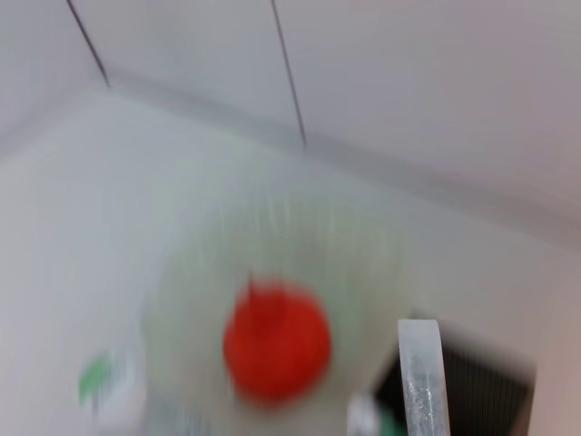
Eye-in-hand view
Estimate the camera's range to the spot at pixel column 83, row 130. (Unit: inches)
Around 31 in
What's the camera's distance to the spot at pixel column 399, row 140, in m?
Around 0.54 m
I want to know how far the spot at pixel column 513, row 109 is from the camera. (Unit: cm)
Around 44 cm
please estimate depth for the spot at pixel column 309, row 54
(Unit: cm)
Around 54 cm
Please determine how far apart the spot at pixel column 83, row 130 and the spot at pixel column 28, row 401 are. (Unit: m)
Around 0.42 m
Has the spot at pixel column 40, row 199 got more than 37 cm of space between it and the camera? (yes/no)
Yes
